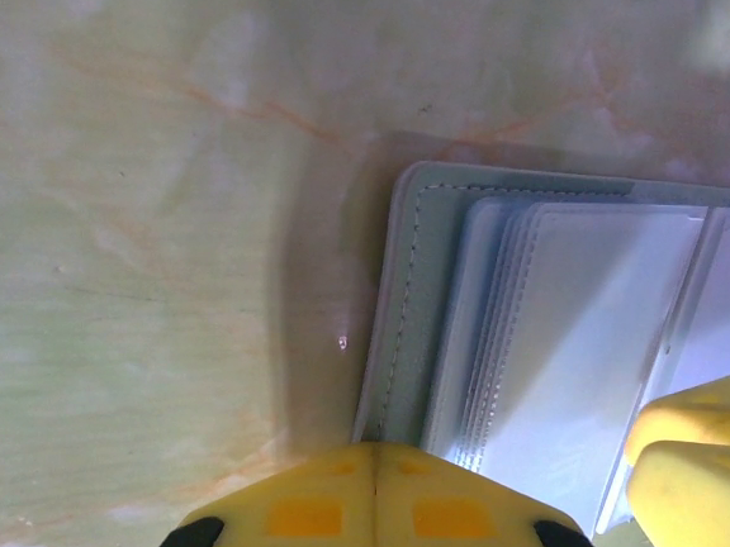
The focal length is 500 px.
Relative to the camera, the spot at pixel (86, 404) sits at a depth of 67 mm.
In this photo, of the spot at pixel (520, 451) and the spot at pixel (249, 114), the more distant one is the spot at pixel (520, 451).
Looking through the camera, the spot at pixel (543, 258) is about 95 mm away.
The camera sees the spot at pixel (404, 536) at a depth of 60 mm.
